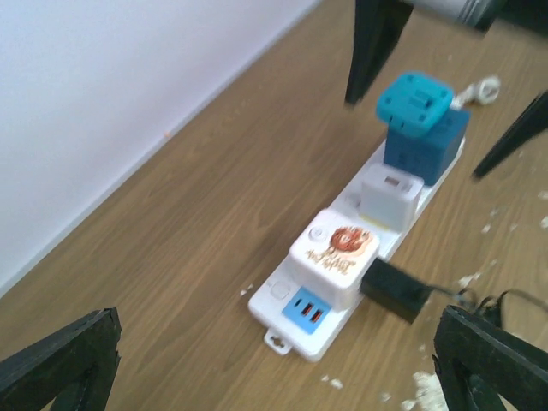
Would the black adapter mostly fit inside a crop of the image's left half?
=> No.
If the gripper pulled the white cube at pixel column 334, row 252 sideways toward itself, which way would the white cube at pixel column 334, row 252 slide, right or left, from the camera's view?
=> Left.
If this picture were rotated 180 degrees, would the blue cube at pixel column 425, row 156 end up to the left or right of the white cube at pixel column 334, row 252?
=> Left.
Would the horizontal pixel coordinate of the centre be smaller than that of the black adapter?
=> Yes.
Treated as a south-up map, would the black adapter lie to the south of the blue cube at pixel column 425, row 156?
=> No.
The blue cube at pixel column 425, row 156 would fall on which page of a book spread, left or right, if the image is printed as-is?
=> Right.
